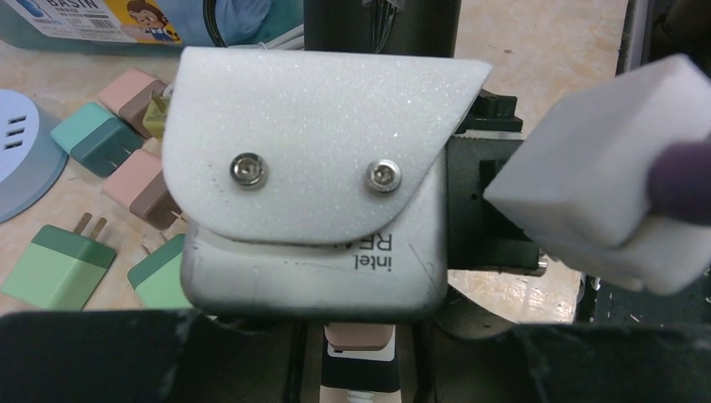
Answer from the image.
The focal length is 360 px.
Going by depth from the camera, is the spot at x=307, y=172 the nearer one relative to the spot at x=505, y=312? (yes/no)
yes
Does the spot at x=112, y=93 lie farther from the camera than the spot at x=289, y=16? (yes/no)
no
What distance is the spot at x=548, y=75 from the camera at? Roughly is fine.
292 millimetres
Depth estimate for the spot at x=462, y=83, please. Roughly is fine.
56 millimetres
depth from camera for the spot at x=9, y=162
Roughly is fine.
249 millimetres
